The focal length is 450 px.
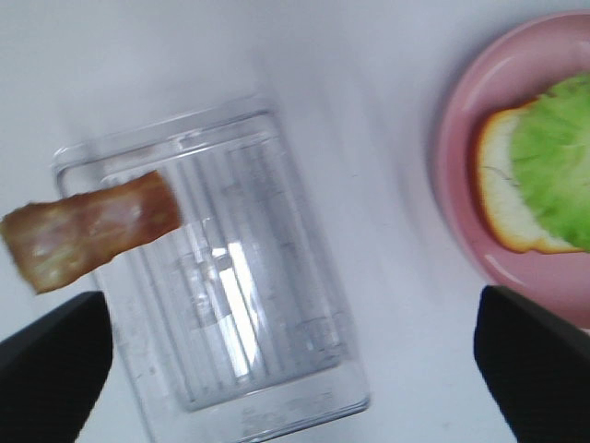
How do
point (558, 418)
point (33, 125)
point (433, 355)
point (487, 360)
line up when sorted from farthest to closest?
point (433, 355) → point (33, 125) → point (487, 360) → point (558, 418)

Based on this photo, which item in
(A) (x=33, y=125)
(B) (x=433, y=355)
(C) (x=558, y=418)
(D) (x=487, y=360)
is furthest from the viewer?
(B) (x=433, y=355)

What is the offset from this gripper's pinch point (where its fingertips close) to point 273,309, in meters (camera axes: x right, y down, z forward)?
(-0.014, 0.044, 0.196)

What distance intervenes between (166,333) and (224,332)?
1.55 inches

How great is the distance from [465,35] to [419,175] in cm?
10.2

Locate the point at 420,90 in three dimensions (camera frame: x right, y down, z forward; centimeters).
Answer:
(8.9, -7.7, 31.9)

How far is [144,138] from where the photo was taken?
30.9 cm

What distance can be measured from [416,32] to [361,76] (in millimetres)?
48

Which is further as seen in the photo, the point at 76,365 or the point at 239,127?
the point at 239,127

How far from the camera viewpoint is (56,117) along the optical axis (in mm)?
305

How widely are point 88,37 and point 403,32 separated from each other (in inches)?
8.36

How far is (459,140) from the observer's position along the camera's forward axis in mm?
311

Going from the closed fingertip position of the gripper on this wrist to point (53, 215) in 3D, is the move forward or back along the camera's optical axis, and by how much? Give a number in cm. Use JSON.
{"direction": "forward", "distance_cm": 11.9}

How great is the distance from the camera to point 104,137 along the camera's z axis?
0.307 metres

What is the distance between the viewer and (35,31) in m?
0.303

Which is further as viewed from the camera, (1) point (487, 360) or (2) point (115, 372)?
(2) point (115, 372)

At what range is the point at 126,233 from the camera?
301mm

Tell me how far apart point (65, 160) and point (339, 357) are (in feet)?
0.755

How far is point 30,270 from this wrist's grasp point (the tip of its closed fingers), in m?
0.160

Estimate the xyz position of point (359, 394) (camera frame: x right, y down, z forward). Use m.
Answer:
(0.047, 0.136, 0.322)

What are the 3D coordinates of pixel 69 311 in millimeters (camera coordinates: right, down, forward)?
(-50, 25, 102)

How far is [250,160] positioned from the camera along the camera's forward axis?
31.2 centimetres

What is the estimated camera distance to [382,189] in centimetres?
31.9

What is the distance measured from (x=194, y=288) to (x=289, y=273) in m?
0.065

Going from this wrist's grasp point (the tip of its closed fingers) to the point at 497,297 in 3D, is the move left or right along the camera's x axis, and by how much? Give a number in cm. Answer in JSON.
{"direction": "right", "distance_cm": 4.9}

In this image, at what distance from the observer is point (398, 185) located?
32.0 centimetres

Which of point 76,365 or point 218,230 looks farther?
point 218,230
